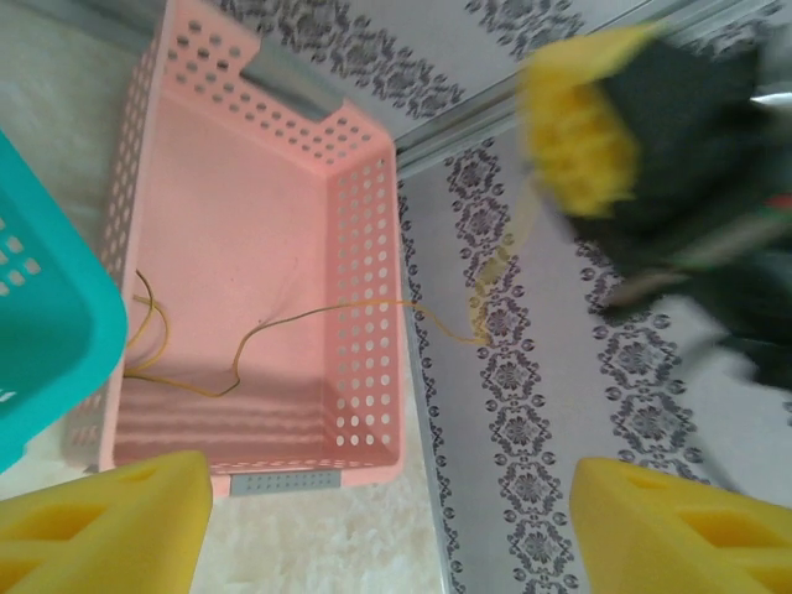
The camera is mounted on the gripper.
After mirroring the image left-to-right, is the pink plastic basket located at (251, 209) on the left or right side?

right

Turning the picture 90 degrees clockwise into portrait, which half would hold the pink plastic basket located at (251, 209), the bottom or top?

top

